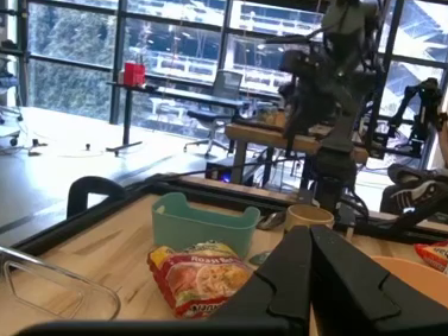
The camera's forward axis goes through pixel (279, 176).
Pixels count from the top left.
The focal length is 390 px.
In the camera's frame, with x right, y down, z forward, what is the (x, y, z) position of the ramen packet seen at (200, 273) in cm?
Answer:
-8.5, 10.6, 42.1
